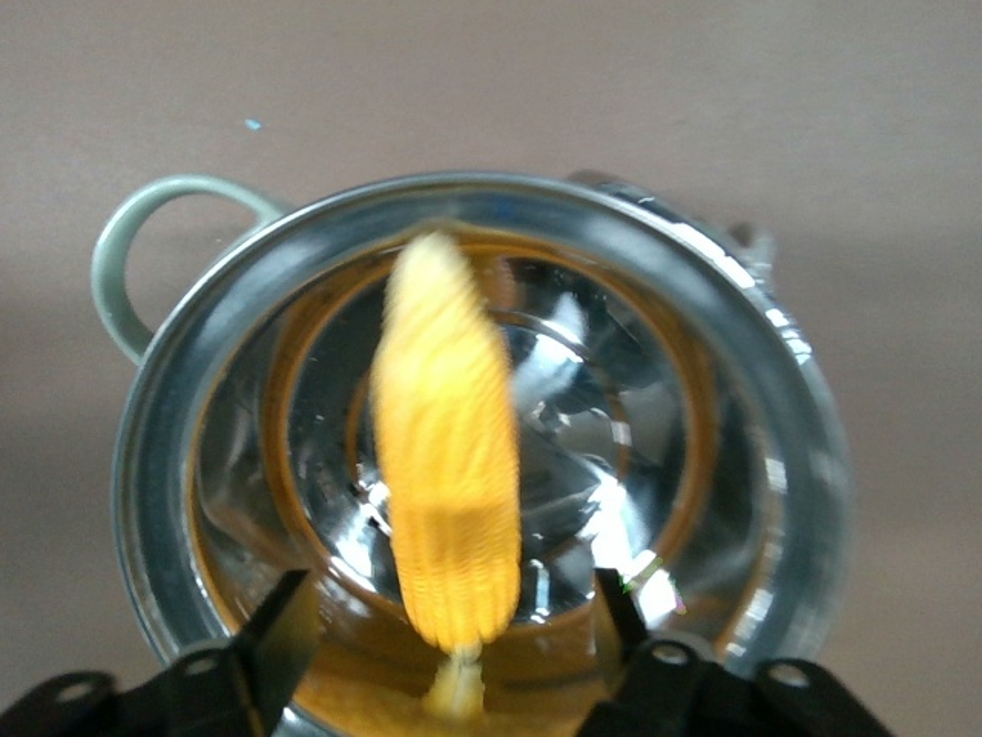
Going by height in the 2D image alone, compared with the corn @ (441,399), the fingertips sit lower.
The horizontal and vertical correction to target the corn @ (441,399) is 6 mm to the left and 48 mm up.
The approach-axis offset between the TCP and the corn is 27 mm.
